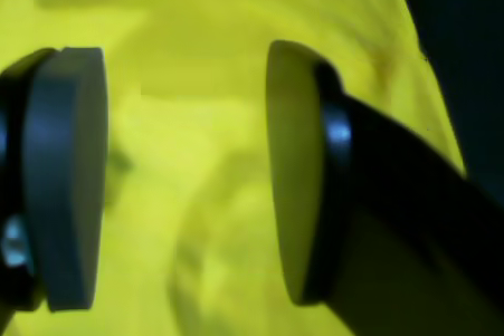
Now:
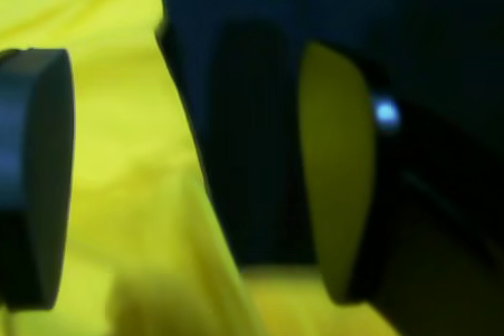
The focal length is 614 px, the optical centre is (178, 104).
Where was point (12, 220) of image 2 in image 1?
on the gripper
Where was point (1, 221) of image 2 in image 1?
on the gripper
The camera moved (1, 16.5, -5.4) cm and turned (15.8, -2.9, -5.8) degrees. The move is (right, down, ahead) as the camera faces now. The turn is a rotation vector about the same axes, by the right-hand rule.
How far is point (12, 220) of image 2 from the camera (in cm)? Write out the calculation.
Same point in image 1: it moves with the camera, so can't triangulate
Depth ≈ 7.9 cm
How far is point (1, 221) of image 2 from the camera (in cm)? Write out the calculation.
Same point in image 1: it moves with the camera, so can't triangulate
Depth ≈ 7.8 cm
